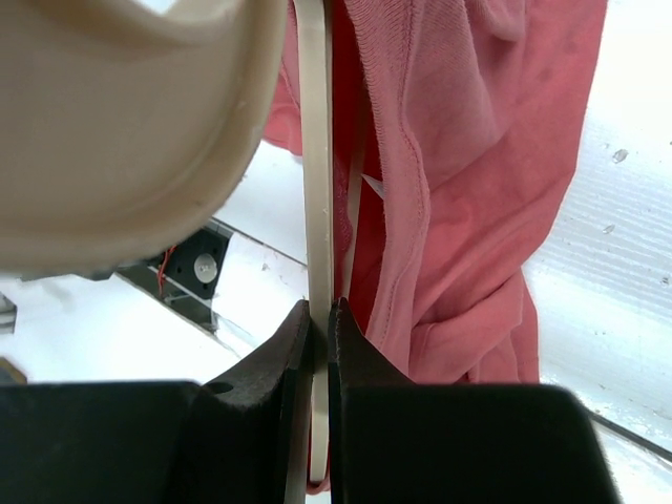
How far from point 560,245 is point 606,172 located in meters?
0.053

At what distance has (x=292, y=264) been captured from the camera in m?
0.380

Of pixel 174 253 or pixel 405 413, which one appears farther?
pixel 174 253

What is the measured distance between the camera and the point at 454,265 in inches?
10.94

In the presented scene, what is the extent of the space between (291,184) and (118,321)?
0.307 meters

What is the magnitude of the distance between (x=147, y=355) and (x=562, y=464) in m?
0.533

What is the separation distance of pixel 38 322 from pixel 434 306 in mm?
592

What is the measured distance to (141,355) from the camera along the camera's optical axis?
497 millimetres

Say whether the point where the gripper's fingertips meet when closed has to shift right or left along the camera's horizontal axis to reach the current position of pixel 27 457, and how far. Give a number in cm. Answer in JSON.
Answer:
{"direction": "left", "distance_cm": 1.8}

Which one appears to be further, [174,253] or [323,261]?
[174,253]

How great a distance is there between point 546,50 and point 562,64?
13mm

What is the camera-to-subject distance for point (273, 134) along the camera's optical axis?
14.33 inches

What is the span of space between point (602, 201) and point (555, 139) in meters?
0.052

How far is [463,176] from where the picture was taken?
281 millimetres

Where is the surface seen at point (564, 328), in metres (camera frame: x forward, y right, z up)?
(0.282, 0.155, -0.050)

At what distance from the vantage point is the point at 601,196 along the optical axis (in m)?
0.266

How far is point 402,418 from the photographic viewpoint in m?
0.032

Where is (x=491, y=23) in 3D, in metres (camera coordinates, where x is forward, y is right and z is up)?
(0.240, 0.090, 0.135)

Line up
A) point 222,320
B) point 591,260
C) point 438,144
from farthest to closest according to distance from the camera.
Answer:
point 222,320, point 591,260, point 438,144

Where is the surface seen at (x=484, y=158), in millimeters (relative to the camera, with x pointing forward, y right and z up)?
(272, 96, 64)

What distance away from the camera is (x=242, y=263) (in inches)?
15.99

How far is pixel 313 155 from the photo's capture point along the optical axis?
4.33 inches

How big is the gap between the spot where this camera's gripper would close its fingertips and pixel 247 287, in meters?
0.271

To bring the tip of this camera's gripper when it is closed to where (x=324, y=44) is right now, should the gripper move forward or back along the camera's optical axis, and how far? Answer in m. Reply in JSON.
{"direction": "back", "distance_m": 0.051}

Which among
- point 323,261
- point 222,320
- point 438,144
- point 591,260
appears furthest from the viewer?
point 222,320

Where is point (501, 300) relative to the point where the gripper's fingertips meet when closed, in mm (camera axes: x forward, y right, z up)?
(114, 109, -10)
